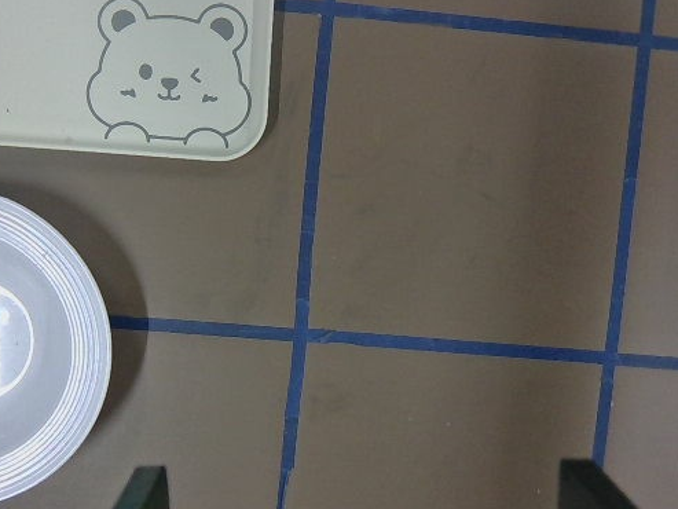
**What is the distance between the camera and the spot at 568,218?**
The spot at 568,218 sits about 0.489 metres away.

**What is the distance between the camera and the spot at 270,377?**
The spot at 270,377 sits about 0.478 metres away.

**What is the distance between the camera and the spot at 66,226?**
The spot at 66,226 sits about 0.455 metres away.

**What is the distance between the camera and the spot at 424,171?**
The spot at 424,171 sits about 0.476 metres away.

